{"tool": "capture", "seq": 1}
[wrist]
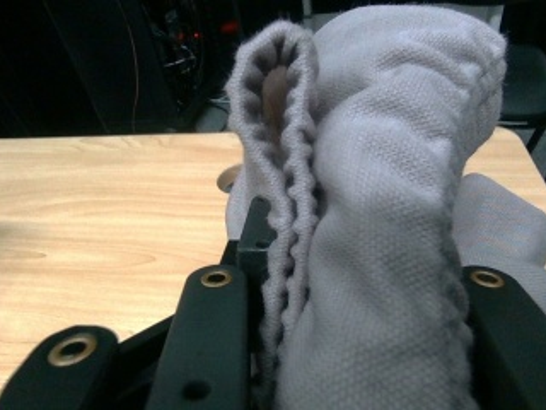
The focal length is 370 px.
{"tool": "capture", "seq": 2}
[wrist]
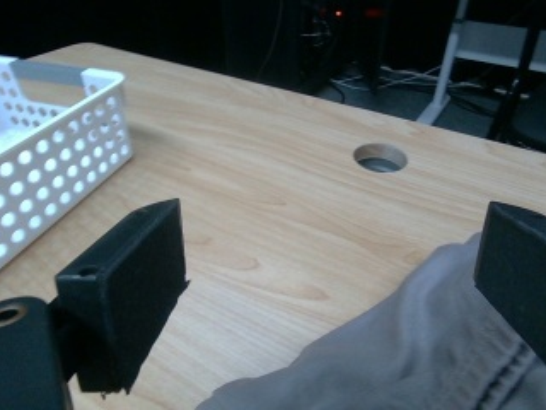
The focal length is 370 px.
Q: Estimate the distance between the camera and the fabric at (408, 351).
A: around 16.0 cm
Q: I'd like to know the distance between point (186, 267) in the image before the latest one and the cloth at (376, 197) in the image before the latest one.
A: around 23.3 cm
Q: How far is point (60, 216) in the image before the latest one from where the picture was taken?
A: around 34.7 cm
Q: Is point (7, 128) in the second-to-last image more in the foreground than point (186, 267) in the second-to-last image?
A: no
